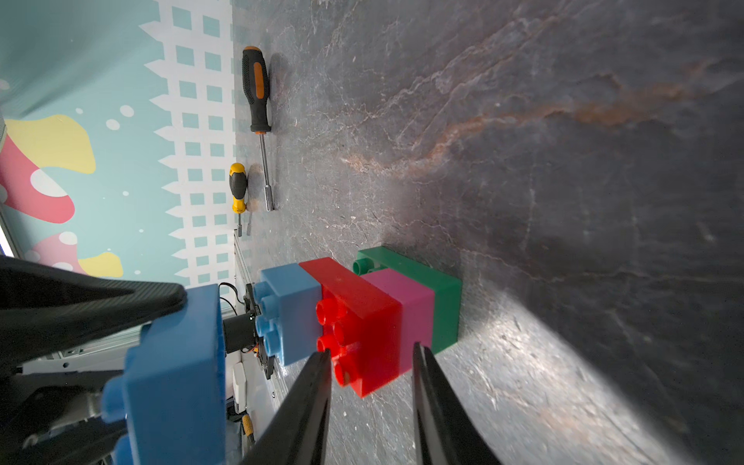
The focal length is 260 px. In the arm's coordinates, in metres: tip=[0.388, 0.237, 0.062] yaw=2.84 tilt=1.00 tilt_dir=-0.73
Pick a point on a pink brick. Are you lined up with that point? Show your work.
Pink brick: pixel (414, 296)
Where the gripper would land if it went straight down: (466, 333)
Offset right in the picture ~ -0.006 m
Offset up in the picture ~ 0.021 m
Picture right, in the arm's axes = (cos(yaw), sin(yaw)) = (cos(2.84), sin(2.84)) = (-0.955, 0.297)
Picture up, in the arm's axes = (-sin(yaw), cos(yaw)) = (-0.297, -0.955)
Move = offset right * picture right + offset up * picture up = -0.006 * (-0.955, 0.297) + 0.021 * (-0.297, -0.955) = (-0.001, -0.022) m
Goal = tip + move = (0.388, 0.237) + (-0.001, -0.022) = (0.387, 0.215) m
Distance to move = sqrt((-0.001)**2 + (-0.022)**2) = 0.022 m
Lined up (within 0.02 m)? 0.022 >= 0.02, so no
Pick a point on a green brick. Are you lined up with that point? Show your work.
Green brick: pixel (376, 259)
Where the gripper would land if it went straight down: (466, 333)
Offset right in the picture ~ -0.050 m
Offset up in the picture ~ 0.026 m
Picture right, in the arm's axes = (cos(yaw), sin(yaw)) = (cos(2.84), sin(2.84)) = (-0.955, 0.297)
Picture up, in the arm's axes = (-sin(yaw), cos(yaw)) = (-0.297, -0.955)
Move = offset right * picture right + offset up * picture up = -0.050 * (-0.955, 0.297) + 0.026 * (-0.297, -0.955) = (0.040, -0.040) m
Goal = tip + move = (0.388, 0.237) + (0.040, -0.040) = (0.428, 0.197) m
Distance to move = sqrt(0.040**2 + (-0.040)**2) = 0.057 m
Lined up (within 0.02 m)? 0.057 >= 0.02, so no
